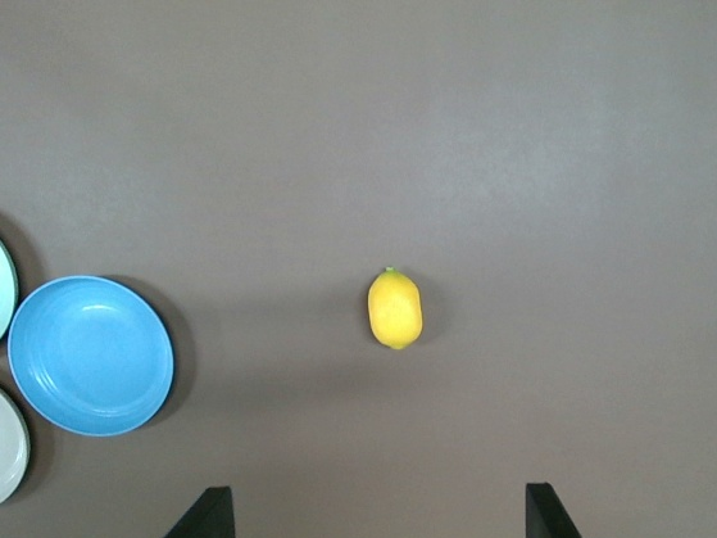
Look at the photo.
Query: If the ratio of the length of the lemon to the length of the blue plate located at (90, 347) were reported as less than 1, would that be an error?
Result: No
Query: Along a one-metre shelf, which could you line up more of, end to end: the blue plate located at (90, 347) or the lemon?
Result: The lemon
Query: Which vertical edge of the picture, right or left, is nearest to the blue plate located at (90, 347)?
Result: Left
